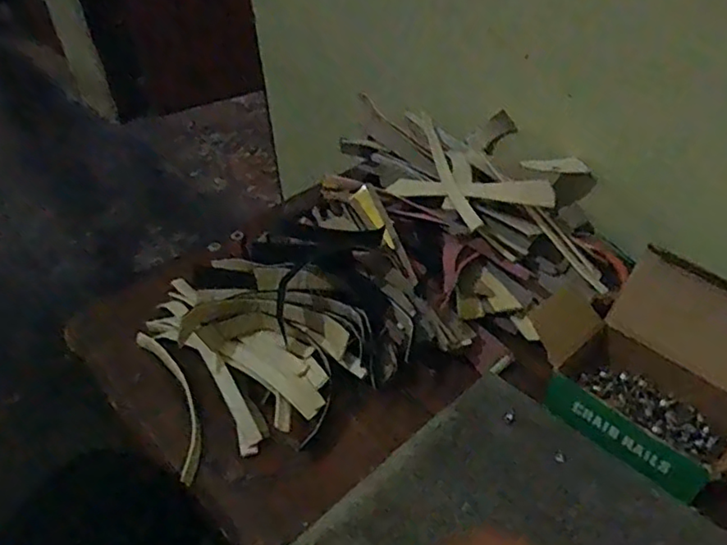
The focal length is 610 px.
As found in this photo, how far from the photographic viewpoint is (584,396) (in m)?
0.452

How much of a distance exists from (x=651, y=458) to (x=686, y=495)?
0.030 metres

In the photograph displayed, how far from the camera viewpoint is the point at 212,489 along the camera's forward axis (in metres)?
0.449

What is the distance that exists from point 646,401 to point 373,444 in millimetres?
210

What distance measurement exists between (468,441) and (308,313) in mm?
169

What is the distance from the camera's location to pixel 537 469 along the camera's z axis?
1.409 ft

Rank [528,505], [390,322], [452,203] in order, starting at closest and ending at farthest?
[528,505], [390,322], [452,203]

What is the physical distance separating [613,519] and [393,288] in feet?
0.794

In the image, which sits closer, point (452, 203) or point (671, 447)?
point (671, 447)

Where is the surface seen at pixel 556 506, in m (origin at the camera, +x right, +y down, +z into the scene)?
(0.130, 0.157, 0.412)

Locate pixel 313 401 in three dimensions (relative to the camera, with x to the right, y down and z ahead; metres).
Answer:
(-0.037, 0.097, 0.459)

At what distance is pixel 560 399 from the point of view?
1.507 feet

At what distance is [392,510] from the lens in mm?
409

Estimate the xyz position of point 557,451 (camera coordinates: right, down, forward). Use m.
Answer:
(0.139, 0.129, 0.439)

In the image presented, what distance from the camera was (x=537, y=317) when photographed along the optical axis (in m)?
0.473

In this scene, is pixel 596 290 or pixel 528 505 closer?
pixel 528 505

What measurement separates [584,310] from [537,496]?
145 millimetres

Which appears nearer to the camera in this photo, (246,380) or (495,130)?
(246,380)

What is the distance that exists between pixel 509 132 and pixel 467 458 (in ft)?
1.215

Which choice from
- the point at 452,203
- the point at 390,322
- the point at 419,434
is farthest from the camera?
the point at 452,203

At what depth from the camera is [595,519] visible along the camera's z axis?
0.406 m

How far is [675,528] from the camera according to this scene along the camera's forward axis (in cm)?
40.1

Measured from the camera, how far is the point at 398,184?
0.637 meters
